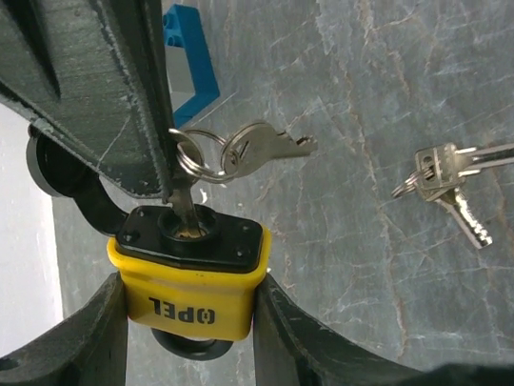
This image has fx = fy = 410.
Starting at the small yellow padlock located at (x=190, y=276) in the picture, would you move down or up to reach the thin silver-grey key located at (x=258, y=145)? up
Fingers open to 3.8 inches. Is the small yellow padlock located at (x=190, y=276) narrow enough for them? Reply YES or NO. YES
